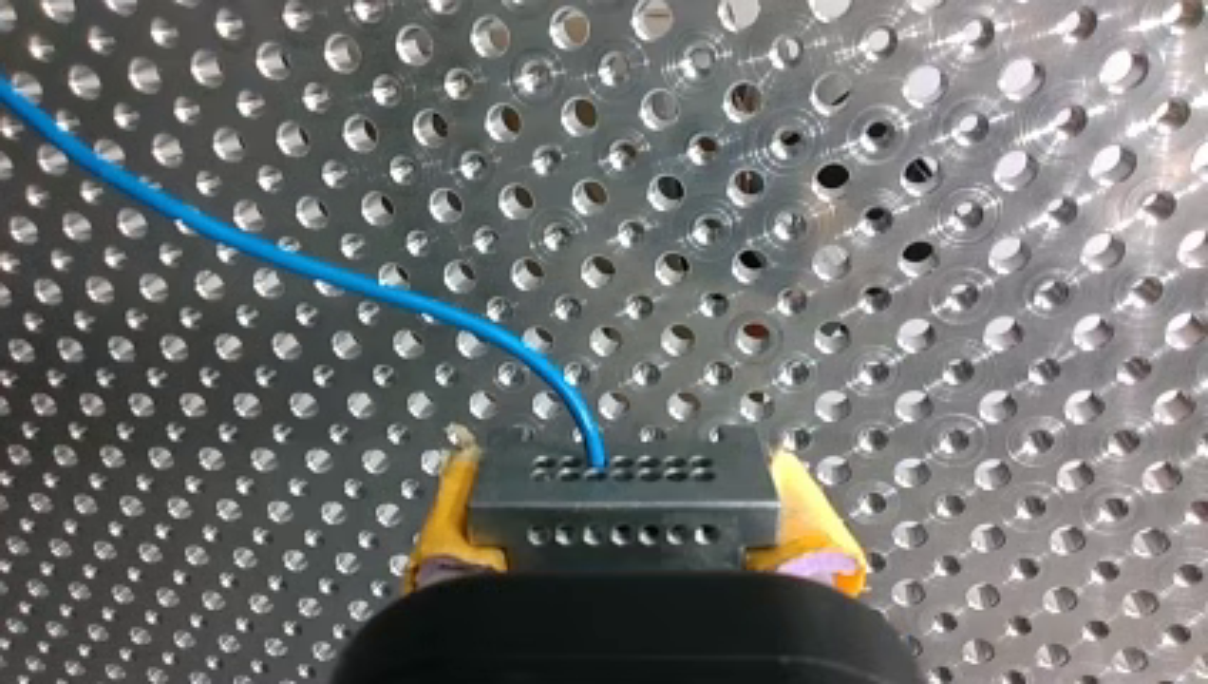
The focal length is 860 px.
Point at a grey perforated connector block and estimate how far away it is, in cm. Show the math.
Pixel: (668, 511)
Edge pixels: (471, 502), (775, 498)
Apparent size = √((775 − 471)² + (502 − 498)²) = 304 px
True size ≈ 4.0 cm
Depth = focal length × true size ÷ apparent size = 860 × 4.0 ÷ 304 = 11.3 cm
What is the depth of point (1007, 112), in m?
0.192
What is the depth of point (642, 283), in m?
0.228
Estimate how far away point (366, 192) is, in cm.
23.4
